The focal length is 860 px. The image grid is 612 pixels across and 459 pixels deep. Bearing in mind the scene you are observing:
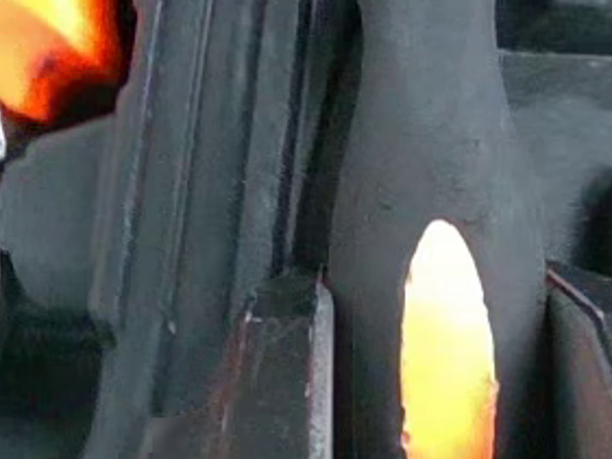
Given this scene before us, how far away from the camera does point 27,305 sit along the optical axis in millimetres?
107

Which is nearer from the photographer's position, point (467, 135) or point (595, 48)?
point (467, 135)

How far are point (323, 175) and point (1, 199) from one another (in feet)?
0.129

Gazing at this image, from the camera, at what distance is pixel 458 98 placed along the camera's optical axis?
0.084 metres

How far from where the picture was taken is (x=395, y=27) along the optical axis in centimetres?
8.8

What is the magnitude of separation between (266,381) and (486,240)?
0.97 inches

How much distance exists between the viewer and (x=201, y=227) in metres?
0.102

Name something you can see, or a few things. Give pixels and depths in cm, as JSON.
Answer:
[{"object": "black-and-orange screwdriver", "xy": [438, 353], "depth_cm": 7.7}]

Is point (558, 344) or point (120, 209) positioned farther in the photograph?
point (120, 209)

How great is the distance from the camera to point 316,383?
6.9 cm

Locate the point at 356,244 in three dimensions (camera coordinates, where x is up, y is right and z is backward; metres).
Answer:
(-0.001, 0.005, -0.083)

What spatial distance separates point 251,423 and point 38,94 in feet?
0.198

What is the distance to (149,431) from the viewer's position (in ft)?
0.324

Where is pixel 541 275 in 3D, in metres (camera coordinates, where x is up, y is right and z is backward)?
(-0.004, 0.023, -0.081)

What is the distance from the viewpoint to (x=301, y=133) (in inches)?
4.17

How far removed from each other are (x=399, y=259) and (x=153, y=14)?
0.045 m

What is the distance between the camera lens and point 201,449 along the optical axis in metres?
0.065
